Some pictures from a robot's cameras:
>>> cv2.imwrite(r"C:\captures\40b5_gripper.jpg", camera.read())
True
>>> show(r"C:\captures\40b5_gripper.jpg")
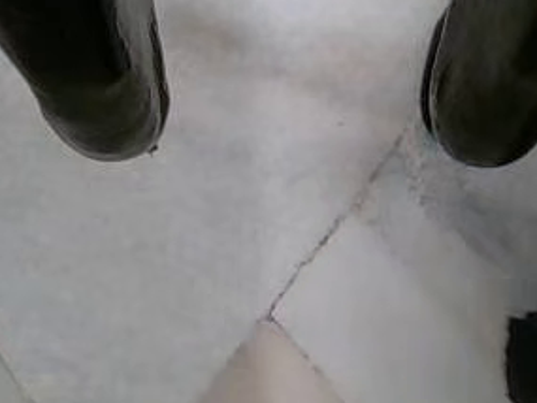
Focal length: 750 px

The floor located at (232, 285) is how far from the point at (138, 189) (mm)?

111 millimetres

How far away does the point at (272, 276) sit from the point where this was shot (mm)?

612 millimetres

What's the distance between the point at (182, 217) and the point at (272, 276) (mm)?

88 millimetres

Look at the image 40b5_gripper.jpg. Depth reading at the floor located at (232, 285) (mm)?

617 millimetres

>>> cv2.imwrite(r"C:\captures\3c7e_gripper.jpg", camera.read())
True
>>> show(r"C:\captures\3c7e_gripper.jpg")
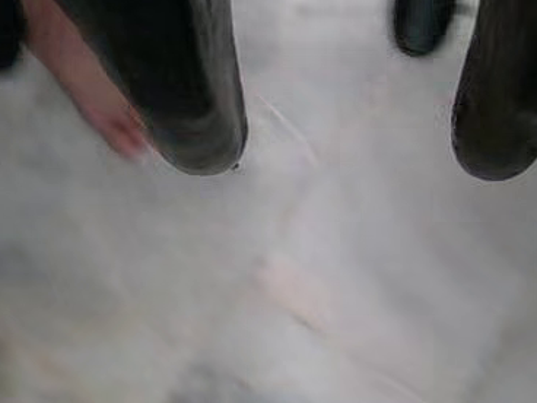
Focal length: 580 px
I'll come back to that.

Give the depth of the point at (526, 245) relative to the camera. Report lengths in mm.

606 millimetres

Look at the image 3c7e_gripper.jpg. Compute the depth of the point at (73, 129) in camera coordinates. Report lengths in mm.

684 millimetres

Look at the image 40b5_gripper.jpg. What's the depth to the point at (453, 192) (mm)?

590 millimetres

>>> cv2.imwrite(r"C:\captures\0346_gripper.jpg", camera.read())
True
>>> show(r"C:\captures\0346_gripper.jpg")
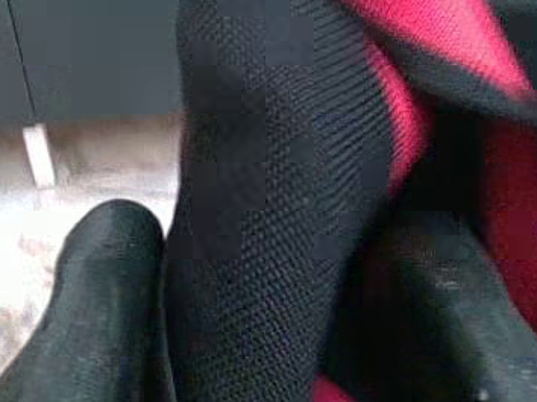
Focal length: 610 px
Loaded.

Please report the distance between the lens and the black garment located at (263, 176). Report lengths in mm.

66 millimetres

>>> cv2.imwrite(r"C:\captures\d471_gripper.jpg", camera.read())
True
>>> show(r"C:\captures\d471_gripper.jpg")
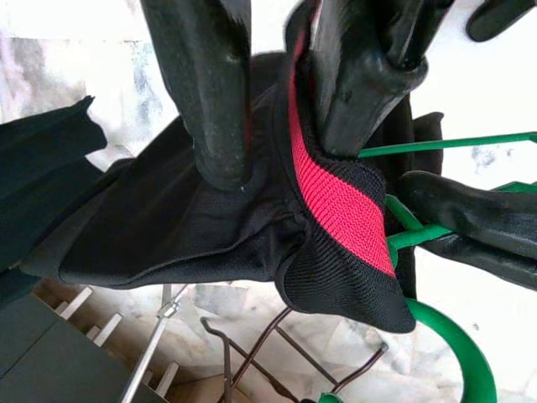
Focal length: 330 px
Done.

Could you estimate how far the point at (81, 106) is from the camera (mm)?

951 millimetres

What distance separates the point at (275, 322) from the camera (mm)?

1087 millimetres

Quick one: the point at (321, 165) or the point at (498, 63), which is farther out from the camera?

the point at (498, 63)

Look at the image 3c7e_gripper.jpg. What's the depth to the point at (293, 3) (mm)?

628 millimetres

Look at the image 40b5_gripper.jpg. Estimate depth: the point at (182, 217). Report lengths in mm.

624 millimetres

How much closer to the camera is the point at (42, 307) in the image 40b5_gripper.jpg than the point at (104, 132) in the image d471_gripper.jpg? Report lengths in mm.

384 millimetres

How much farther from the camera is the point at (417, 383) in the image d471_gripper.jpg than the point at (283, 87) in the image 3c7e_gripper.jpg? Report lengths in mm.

675 millimetres

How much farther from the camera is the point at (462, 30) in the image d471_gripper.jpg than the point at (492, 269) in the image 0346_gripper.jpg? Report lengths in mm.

626 millimetres

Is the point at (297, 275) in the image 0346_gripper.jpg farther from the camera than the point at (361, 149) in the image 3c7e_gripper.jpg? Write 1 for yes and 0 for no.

0

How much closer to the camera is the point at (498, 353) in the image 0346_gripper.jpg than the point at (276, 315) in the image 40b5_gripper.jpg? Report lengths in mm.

548 millimetres

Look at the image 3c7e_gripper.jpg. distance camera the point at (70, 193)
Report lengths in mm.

688 millimetres

